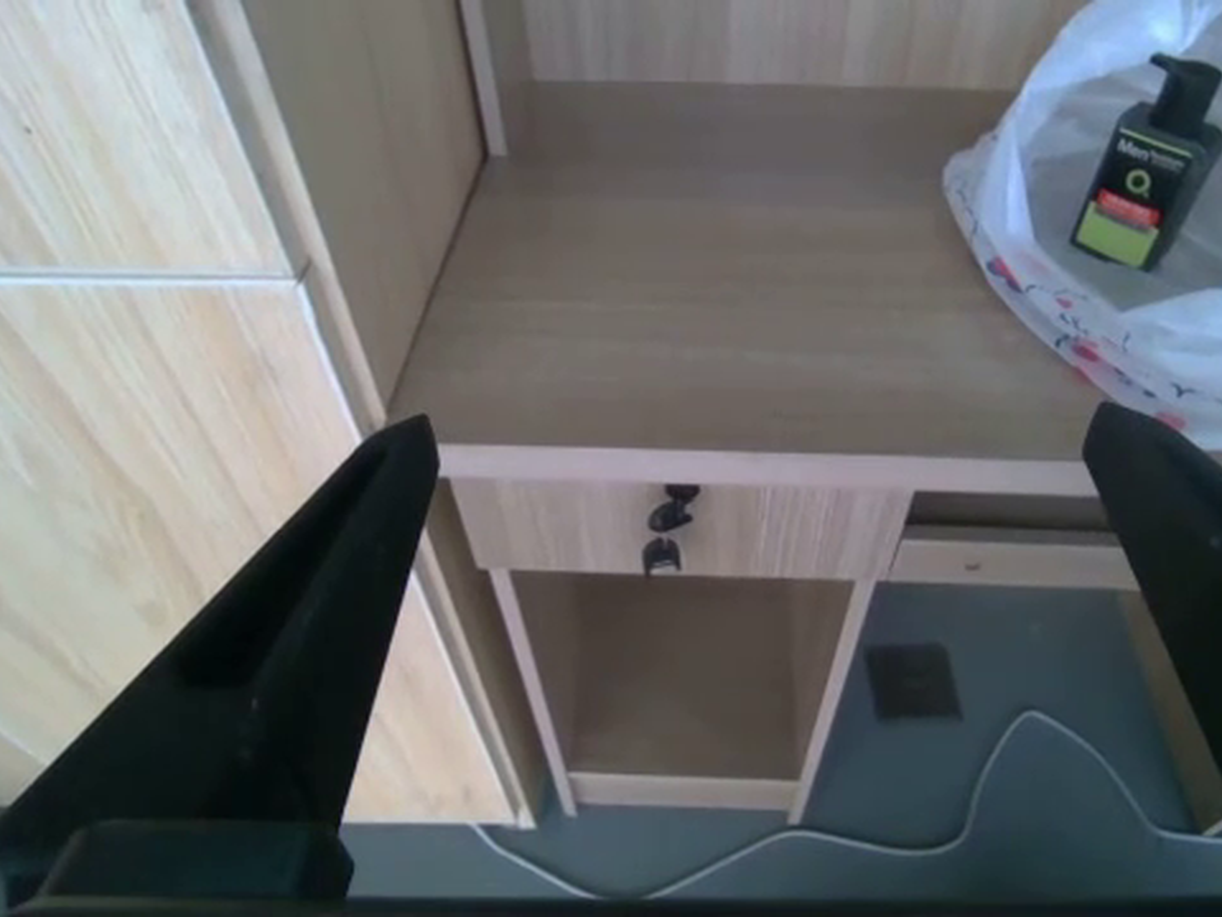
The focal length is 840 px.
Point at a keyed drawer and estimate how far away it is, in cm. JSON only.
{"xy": [790, 533], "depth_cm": 54.8}
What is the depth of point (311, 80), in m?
0.377
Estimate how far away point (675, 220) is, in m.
0.616
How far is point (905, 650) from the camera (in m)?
1.138
